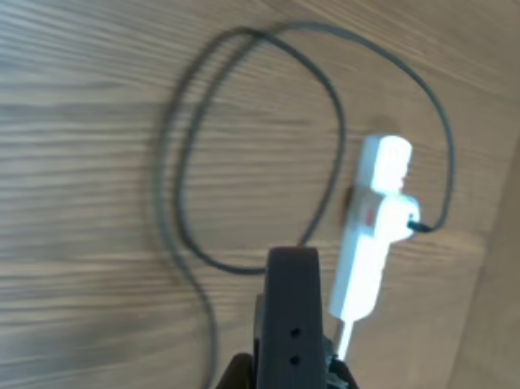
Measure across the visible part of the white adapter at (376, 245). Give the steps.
Real size: about 20.9 cm
Endpoints: (361, 318), (400, 137)
Size in the image = sqrt((400 - 361)^2 + (318 - 137)^2) = 185 px
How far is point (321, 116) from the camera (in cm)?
50.3
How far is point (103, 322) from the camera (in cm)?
39.2
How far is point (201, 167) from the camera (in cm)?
41.9
